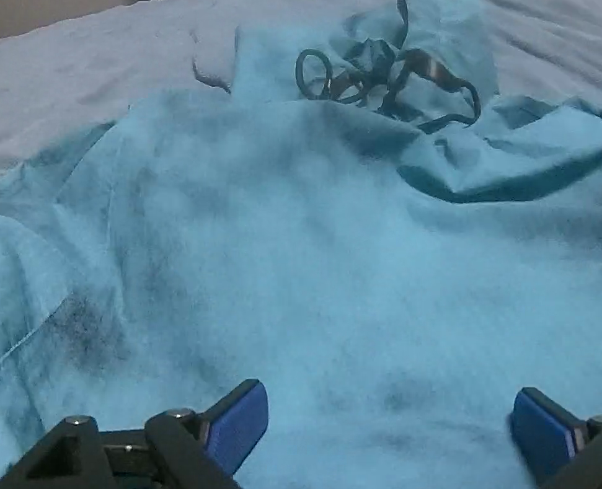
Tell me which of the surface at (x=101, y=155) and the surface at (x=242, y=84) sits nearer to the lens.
the surface at (x=101, y=155)
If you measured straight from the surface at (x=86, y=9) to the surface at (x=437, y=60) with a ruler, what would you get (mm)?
2051 millimetres
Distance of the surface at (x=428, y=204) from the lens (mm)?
281 millimetres
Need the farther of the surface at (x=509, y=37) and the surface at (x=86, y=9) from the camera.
the surface at (x=86, y=9)
